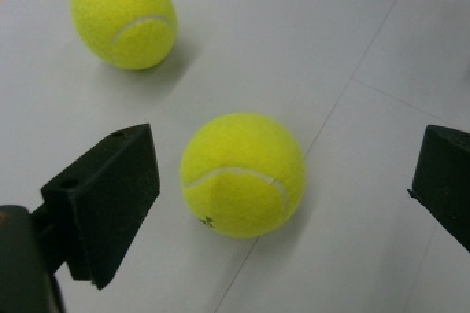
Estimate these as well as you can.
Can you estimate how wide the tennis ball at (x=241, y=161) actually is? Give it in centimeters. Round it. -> 6 cm
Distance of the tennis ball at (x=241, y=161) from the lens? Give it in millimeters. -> 132 mm
